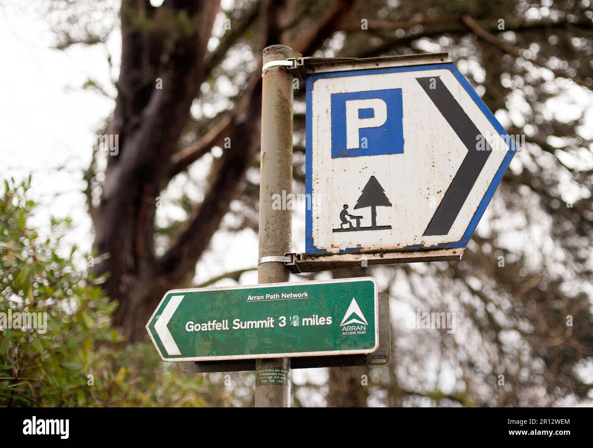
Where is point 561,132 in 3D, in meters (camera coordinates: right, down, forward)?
(3.58, -1.23, 8.95)

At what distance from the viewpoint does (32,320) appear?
4184mm

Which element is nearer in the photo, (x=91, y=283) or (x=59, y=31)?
(x=91, y=283)

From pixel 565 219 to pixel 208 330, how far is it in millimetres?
7942

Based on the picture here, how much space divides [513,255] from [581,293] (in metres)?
1.28

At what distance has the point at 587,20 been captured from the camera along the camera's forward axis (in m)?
8.01

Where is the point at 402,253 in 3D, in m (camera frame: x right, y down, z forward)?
(0.38, 0.11, 2.38)

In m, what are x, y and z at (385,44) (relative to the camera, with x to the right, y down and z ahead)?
(1.26, -2.55, 9.38)

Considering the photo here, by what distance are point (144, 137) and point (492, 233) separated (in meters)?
5.67

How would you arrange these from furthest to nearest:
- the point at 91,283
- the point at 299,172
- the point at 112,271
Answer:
the point at 299,172, the point at 112,271, the point at 91,283

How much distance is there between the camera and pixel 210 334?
2.38 metres

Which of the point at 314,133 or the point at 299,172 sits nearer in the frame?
the point at 314,133

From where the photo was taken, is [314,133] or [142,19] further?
[142,19]

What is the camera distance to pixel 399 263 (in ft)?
8.08

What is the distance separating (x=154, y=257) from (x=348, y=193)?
6666 mm

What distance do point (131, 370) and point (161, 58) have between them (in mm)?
4307

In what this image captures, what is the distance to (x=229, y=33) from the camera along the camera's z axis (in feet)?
33.7

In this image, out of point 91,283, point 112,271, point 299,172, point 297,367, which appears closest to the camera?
point 297,367

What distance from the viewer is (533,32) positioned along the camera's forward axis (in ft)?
28.3

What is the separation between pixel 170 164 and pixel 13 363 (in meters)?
5.14

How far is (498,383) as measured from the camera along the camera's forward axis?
9.05 meters

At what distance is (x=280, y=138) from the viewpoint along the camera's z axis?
258 cm

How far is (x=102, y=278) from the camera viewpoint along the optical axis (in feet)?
17.0
